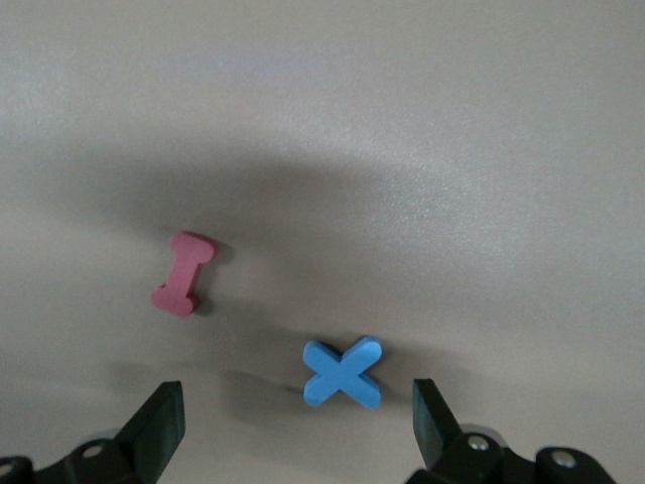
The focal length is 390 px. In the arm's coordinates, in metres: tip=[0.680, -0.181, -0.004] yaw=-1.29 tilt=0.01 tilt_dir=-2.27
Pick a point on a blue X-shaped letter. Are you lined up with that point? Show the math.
Blue X-shaped letter: at (339, 372)
Going straight down, the gripper lands at: (299, 385)
Offset right in the image ≈ 0.016 m
Offset up in the image ≈ 0.010 m
Image right, in the arm's axes = (cos(yaw), sin(yaw)) = (cos(-1.29), sin(-1.29)) = (0.277, -0.961)
Image up, in the arm's axes = (-sin(yaw), cos(yaw)) = (0.961, 0.277)
Move = offset right * image right + offset up * image up = 0.016 * (0.277, -0.961) + 0.010 * (0.961, 0.277) = (0.014, -0.013) m
New position = tip + move = (0.680, -0.181) + (0.014, -0.013) = (0.694, -0.194) m
Length of the move = sqrt(0.014^2 + (-0.013)^2) = 0.019 m
Lined up (within 0.02 m)? 0.019 < 0.02, so yes
